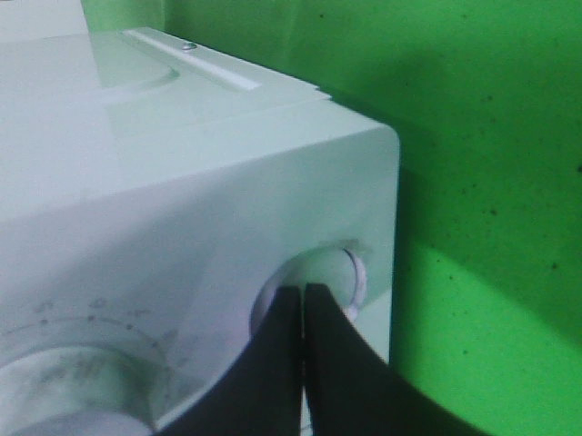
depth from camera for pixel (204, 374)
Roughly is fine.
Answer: 11 centimeters
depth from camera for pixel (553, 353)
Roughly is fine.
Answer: 11 centimeters
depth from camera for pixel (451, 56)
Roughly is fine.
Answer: 11 centimeters
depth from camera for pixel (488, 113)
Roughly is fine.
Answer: 11 centimeters
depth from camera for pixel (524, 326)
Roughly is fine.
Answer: 12 centimeters
